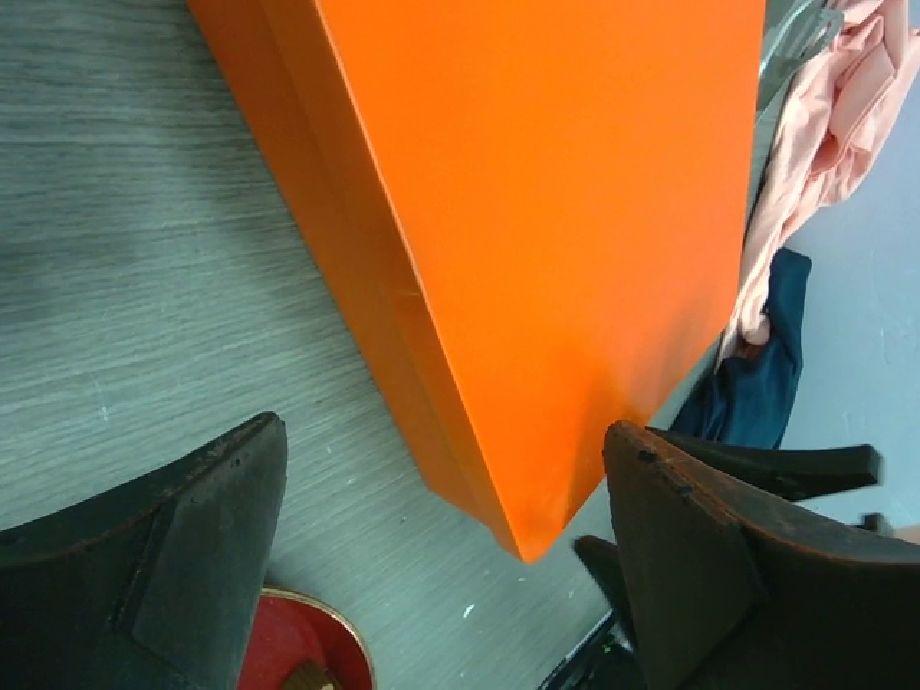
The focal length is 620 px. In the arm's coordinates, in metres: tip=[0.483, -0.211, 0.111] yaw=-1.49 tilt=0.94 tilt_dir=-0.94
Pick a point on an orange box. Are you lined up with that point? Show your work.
Orange box: at (505, 140)
Going straight down, the gripper lands at: (234, 328)
Gap right in the image ≈ 0.050 m
Gap up in the image ≈ 0.060 m
Image right, in the arm's axes = (cos(yaw), sin(yaw)) = (cos(-1.49), sin(-1.49)) = (0.081, -0.997)
Image up, in the arm's axes = (-sin(yaw), cos(yaw)) = (0.997, 0.081)
Move = gap right × image right + gap up × image up = 0.050 × (0.081, -0.997) + 0.060 × (0.997, 0.081) = (0.064, -0.045) m
Goal = tip + move = (0.483, -0.211) + (0.064, -0.045) = (0.547, -0.256) m
Length of the move = √(0.064² + (-0.045)²) = 0.078 m
Lined up (within 0.02 m)? 0.078 ≥ 0.02, so no
